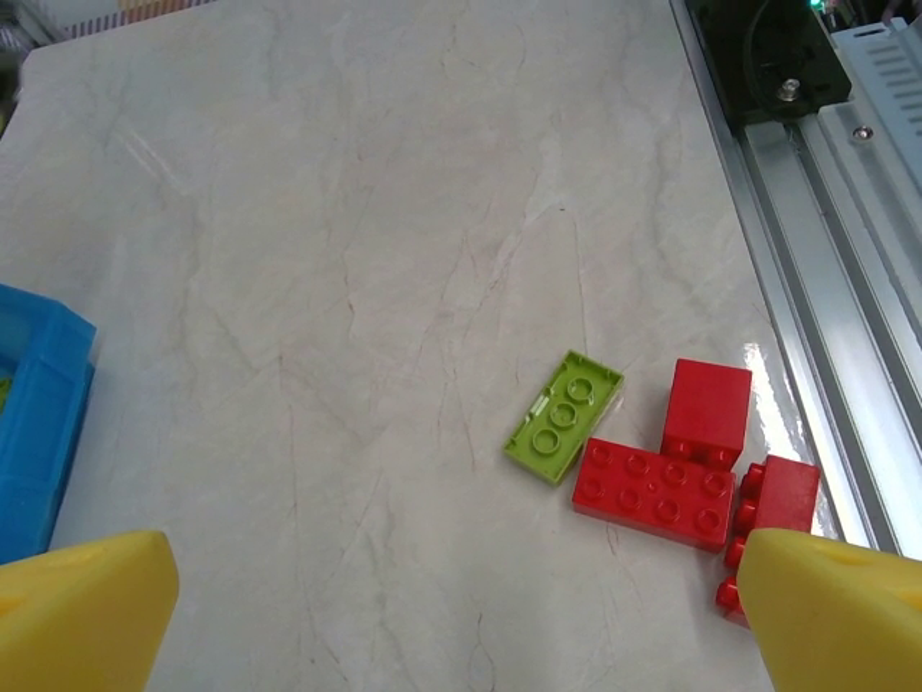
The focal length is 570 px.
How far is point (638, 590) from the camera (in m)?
0.243
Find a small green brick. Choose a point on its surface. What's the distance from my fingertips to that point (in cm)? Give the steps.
Where the fingertips would meet: at (457, 562), depth ≈ 9.3 cm
Small green brick: at (558, 424), depth ≈ 27.6 cm
Forward = object depth − fingertip depth = 27.6 − 9.3 = 18.3 cm
Right of the fingertips ≈ 5.1 cm
Down from the fingertips ≈ 0.2 cm
Straight-line distance = √(forward² + right² + down²) = √(18.3² + 5.1² + 0.2²) = 19.0 cm
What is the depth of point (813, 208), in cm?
31.6
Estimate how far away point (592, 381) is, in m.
0.286
